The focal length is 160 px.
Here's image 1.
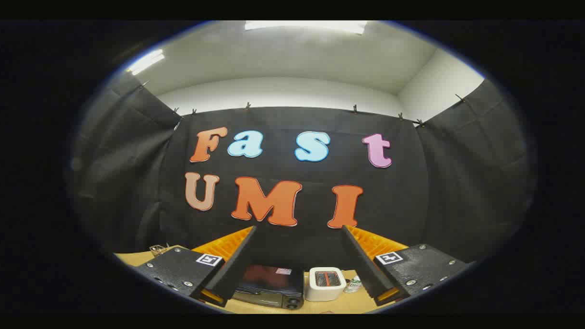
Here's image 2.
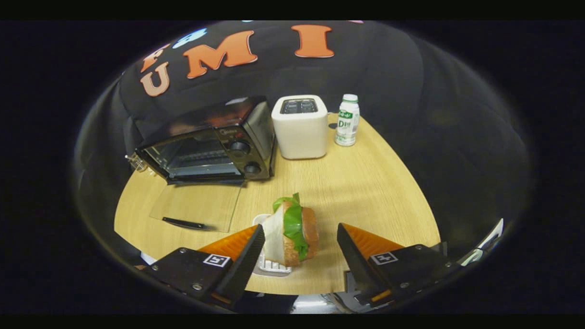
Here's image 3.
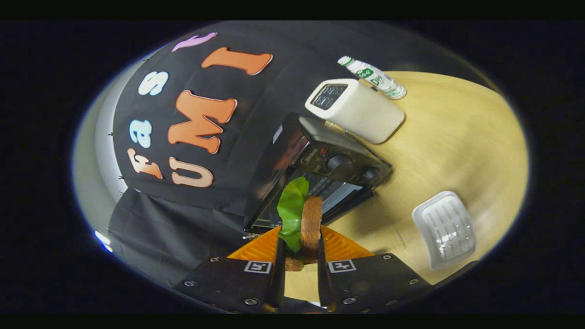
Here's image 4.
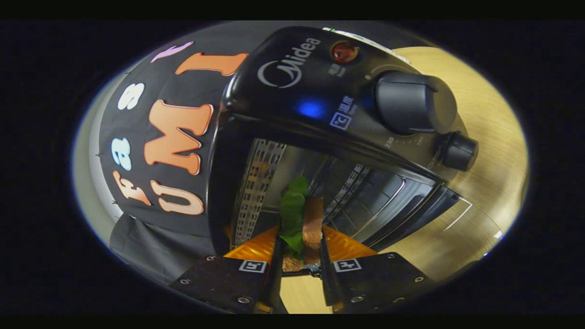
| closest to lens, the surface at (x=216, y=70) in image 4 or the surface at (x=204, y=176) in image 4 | the surface at (x=216, y=70) in image 4 |
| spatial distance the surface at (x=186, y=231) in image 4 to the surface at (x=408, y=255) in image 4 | 1.018 metres |
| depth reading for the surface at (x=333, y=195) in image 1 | 0.692 metres |
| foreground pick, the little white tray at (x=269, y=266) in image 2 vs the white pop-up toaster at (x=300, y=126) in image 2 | the little white tray |
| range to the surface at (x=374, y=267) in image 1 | 0.063 metres |
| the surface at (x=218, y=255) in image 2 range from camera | 0.074 metres |
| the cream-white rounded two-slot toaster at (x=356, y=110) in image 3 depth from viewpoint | 0.239 metres |
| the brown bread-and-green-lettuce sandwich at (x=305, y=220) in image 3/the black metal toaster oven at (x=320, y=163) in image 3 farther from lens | the black metal toaster oven |
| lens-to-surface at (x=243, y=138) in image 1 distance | 0.824 metres |
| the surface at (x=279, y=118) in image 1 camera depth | 0.843 metres |
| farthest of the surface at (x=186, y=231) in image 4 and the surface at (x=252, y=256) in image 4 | the surface at (x=186, y=231) in image 4 |
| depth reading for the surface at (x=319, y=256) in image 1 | 0.616 metres |
